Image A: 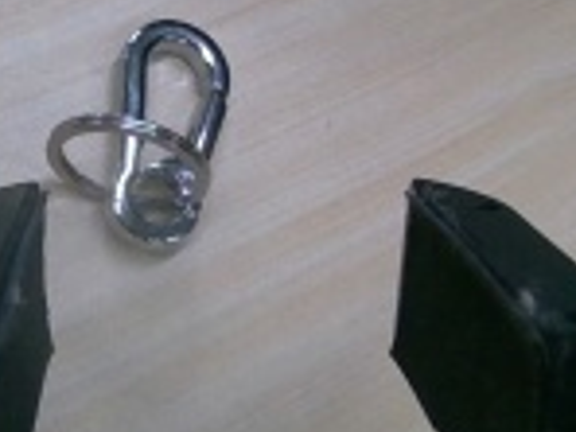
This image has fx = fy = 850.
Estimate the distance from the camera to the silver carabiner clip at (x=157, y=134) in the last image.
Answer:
0.162 metres
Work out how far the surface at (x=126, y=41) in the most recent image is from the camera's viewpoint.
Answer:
0.172 metres
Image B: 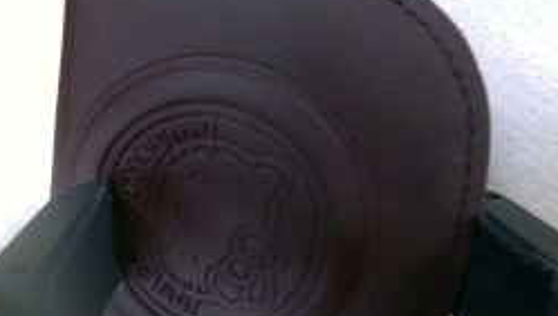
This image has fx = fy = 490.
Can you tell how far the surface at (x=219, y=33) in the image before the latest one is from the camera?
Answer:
0.182 metres
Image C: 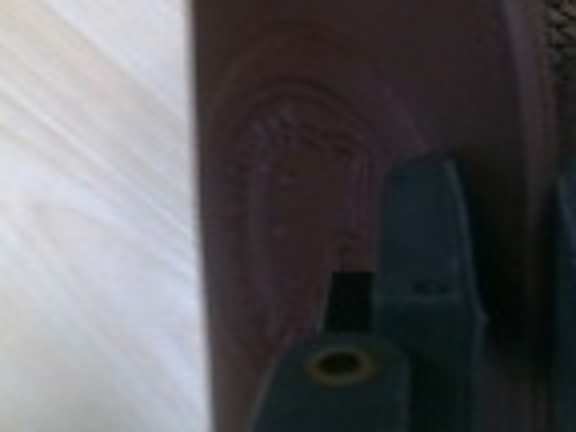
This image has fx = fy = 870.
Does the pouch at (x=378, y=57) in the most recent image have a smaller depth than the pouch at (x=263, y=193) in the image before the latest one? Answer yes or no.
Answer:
No
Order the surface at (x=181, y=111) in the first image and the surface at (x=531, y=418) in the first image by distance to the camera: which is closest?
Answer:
The surface at (x=531, y=418) in the first image
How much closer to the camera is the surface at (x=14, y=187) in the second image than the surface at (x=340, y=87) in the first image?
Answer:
0.057 metres
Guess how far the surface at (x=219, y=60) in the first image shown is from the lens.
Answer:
0.175 metres
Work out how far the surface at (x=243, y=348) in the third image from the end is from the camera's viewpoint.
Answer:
0.166 metres
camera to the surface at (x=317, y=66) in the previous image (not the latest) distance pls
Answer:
0.086 metres
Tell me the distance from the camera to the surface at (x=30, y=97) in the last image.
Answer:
0.204 metres
